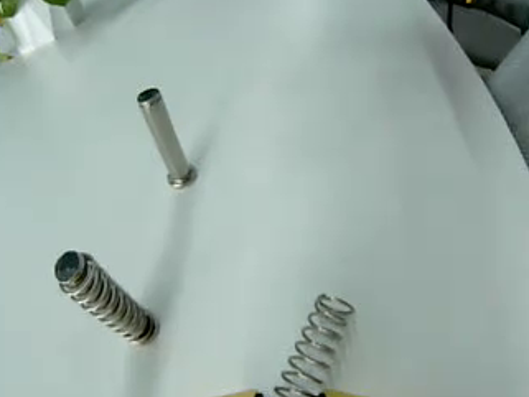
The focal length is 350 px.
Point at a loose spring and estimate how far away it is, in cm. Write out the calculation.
Position in the image: (313, 350)
Edges: (293, 351), (335, 371)
Apparent size = √((335 − 293)² + (371 − 351)²) = 47 px
True size ≈ 1.8 cm
Depth = focal length × true size / apparent size = 350 × 1.8 / 47 = 13.4 cm
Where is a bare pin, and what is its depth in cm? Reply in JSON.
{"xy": [167, 139], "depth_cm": 15.8}
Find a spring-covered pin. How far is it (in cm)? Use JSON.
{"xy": [106, 297], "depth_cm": 10.8}
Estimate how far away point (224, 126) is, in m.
0.212
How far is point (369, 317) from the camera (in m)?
0.139
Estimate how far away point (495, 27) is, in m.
0.967
